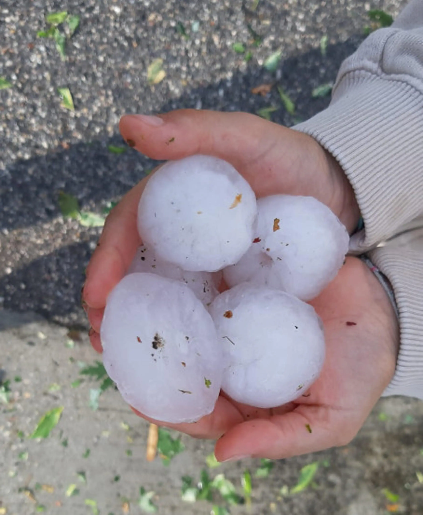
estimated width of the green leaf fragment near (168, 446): 0.014 meters
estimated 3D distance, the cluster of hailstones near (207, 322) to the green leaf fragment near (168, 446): 0.167 meters
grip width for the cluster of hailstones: 0.095 meters
